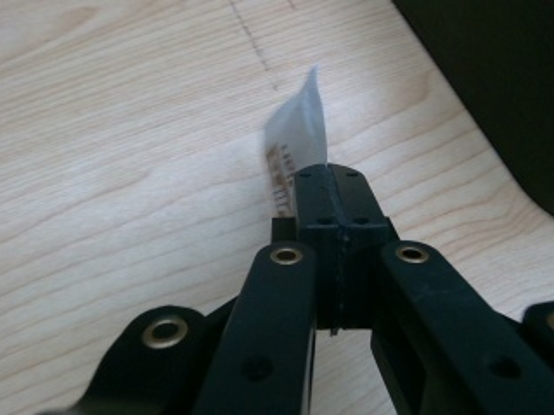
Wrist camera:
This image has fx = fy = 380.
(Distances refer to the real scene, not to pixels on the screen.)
Operator: How far apart, point to point, are the spot at (414, 30) and the spot at (359, 178)? A rough figure will do. Write numbers in words.
Robot: Eleven centimetres.
Operator: Is the spot at (262, 82) more in the foreground than the spot at (359, 178)? True or false?
Robot: False.
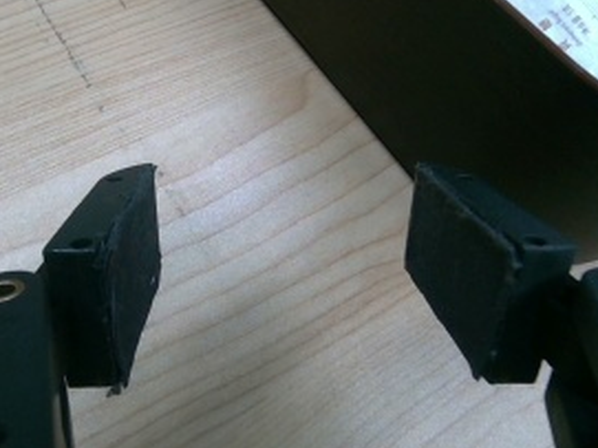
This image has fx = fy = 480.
Operator: How far apart, point to point, are the spot at (5, 294) and the spot at (235, 67)? A rough figure will do. Write numbers in words.
Robot: Twelve centimetres.
Operator: Is the spot at (235, 67) more in the foreground than the spot at (31, 239)? True or false?
Robot: False.
